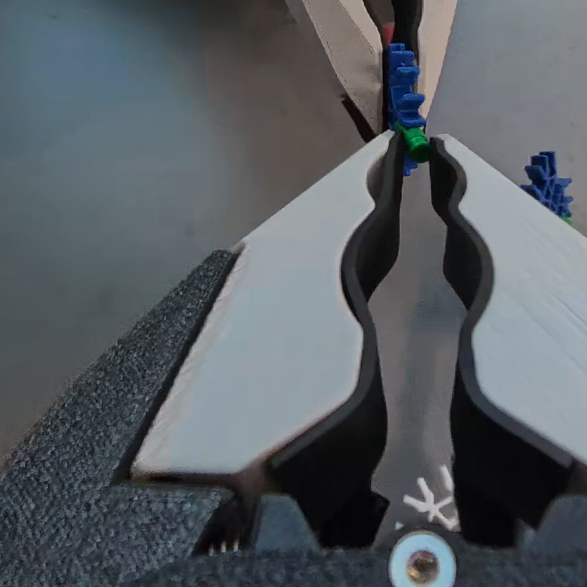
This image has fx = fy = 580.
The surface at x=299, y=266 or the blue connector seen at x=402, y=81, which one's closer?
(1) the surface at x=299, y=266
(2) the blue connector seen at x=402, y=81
(1)

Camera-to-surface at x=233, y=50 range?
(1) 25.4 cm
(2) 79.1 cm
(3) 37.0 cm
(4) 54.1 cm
(1)

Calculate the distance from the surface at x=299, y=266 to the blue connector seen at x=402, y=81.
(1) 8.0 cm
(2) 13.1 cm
(1)

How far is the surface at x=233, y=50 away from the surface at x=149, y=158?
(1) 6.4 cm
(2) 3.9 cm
(1)

